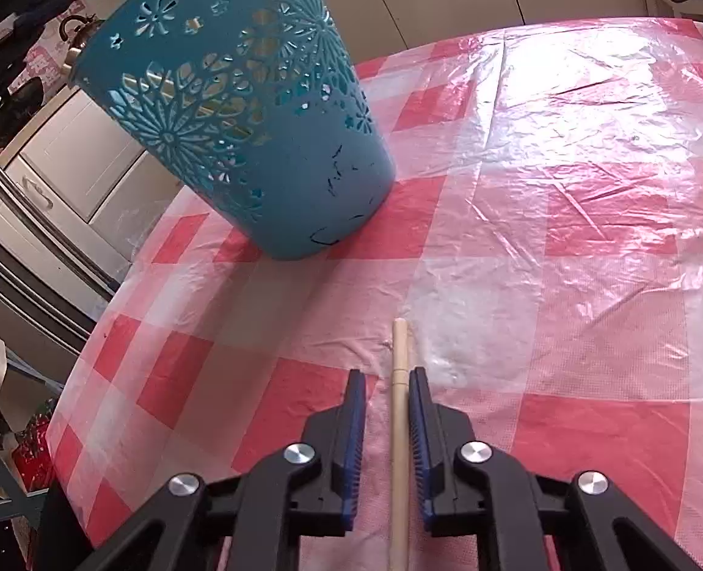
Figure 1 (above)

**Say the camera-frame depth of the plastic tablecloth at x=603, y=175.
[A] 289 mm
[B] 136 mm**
B

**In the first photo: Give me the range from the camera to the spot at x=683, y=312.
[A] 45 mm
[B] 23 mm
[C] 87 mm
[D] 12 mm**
C

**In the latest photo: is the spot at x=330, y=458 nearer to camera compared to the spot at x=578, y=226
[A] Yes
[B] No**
A

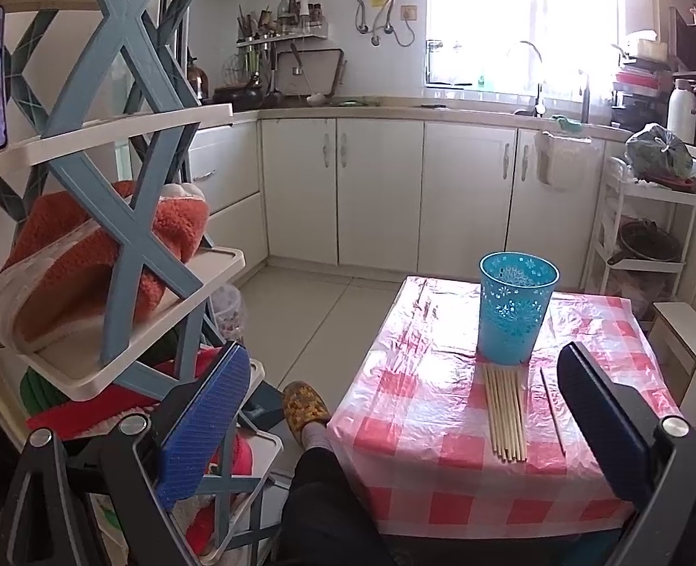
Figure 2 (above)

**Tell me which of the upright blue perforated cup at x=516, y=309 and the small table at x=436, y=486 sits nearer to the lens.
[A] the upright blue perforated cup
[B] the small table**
B

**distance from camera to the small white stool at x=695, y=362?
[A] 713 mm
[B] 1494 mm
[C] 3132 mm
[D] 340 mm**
A

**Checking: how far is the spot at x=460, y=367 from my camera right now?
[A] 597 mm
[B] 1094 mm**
A

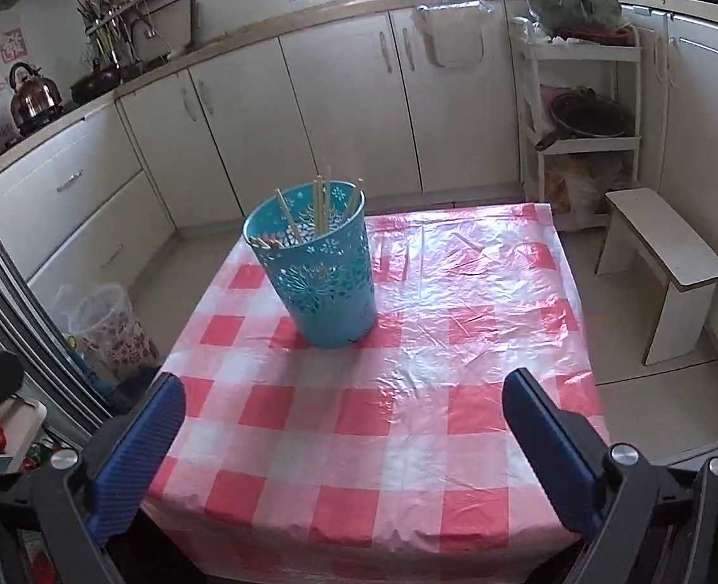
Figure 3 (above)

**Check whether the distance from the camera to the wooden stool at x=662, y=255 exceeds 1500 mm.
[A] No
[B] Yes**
A

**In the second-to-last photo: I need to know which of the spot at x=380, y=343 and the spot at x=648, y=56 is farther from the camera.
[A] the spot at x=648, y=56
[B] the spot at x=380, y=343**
A

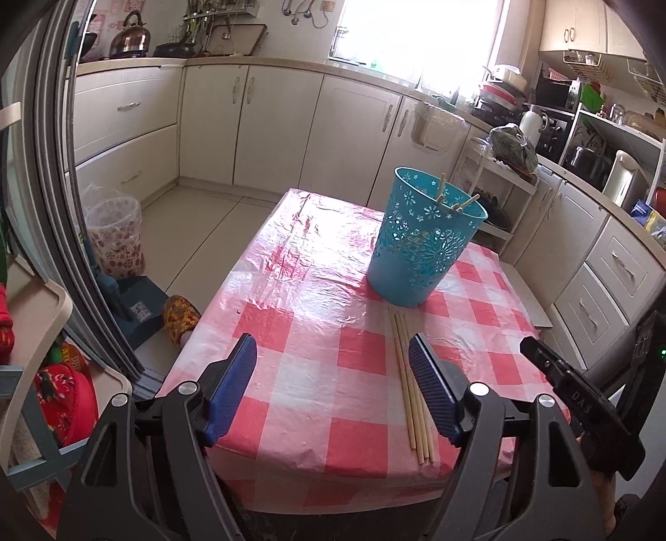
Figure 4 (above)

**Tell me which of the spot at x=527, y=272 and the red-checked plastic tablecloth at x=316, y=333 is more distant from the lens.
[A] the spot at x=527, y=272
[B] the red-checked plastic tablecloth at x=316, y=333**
A

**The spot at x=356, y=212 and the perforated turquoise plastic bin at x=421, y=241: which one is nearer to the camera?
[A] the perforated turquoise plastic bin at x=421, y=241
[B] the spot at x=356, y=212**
A

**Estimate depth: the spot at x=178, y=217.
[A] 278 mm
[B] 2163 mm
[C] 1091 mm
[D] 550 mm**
C

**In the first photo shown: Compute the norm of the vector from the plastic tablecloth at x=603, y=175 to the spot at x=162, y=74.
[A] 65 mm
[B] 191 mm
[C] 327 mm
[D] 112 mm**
B

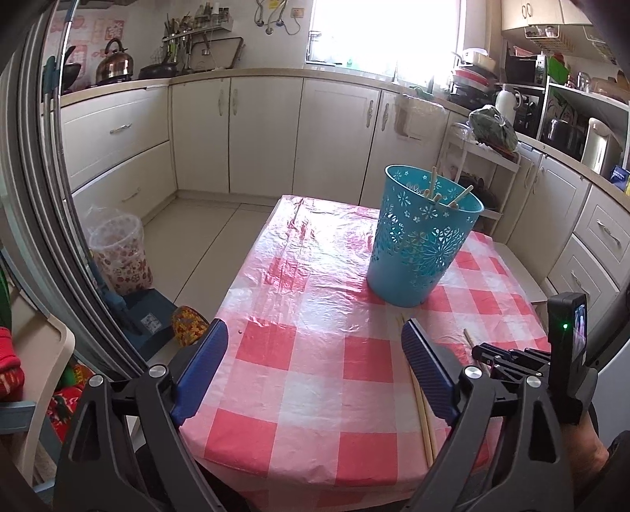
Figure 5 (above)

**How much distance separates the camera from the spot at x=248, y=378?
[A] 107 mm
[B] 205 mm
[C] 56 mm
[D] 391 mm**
B

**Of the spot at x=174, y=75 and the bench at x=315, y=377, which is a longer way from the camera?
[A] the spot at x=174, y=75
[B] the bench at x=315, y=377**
A

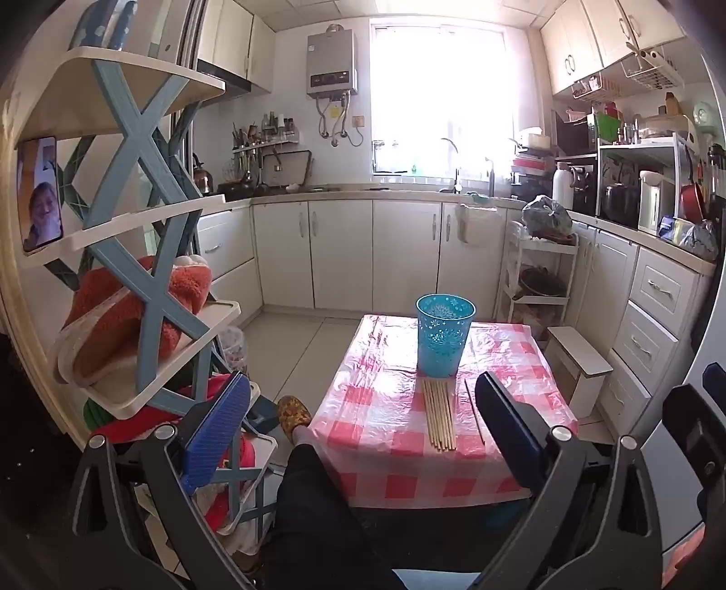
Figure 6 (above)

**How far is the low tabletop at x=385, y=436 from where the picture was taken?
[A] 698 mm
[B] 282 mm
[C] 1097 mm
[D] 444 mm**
D

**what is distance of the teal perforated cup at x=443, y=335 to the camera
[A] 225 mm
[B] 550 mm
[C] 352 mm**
B

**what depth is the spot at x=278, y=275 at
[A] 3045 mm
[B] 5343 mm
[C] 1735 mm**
C

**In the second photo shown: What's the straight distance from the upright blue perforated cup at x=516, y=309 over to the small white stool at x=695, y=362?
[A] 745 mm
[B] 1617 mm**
A

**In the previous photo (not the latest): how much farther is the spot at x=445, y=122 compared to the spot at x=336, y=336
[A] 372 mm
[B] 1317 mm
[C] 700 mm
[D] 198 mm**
C

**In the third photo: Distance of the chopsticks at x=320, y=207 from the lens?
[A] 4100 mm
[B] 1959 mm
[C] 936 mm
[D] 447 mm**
D

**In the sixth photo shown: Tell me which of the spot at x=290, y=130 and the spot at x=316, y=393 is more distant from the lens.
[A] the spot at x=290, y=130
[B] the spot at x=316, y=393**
A

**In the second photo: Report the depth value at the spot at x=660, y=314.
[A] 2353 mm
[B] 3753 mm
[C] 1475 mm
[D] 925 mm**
D

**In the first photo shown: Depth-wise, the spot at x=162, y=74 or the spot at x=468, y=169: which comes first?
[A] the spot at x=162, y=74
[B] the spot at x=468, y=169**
A

